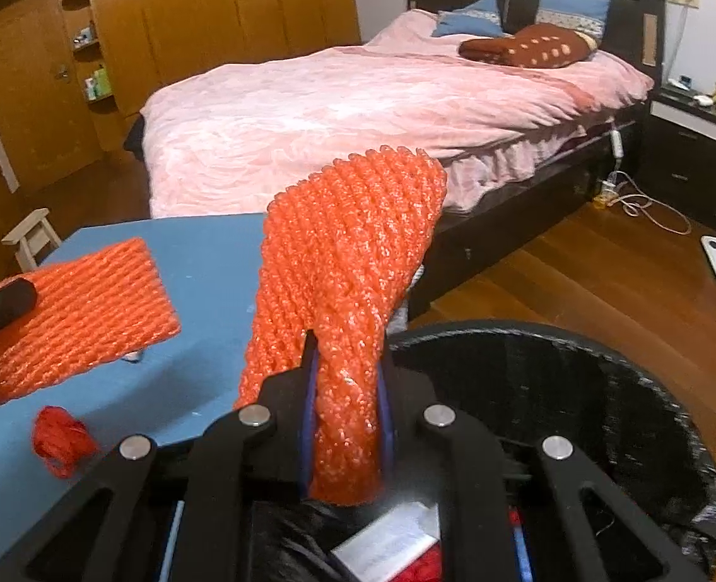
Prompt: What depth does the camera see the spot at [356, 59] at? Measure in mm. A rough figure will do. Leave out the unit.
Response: 1585

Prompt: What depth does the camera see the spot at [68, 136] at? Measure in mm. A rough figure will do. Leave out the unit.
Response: 2606

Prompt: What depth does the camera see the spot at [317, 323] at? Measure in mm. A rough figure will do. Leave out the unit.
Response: 120

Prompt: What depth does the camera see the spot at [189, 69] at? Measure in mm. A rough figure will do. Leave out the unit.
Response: 2508

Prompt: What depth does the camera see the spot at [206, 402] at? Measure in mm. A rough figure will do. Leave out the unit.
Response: 313

